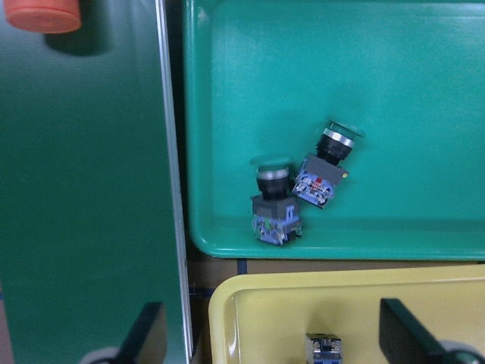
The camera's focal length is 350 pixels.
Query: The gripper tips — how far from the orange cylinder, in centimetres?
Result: 23.1 cm
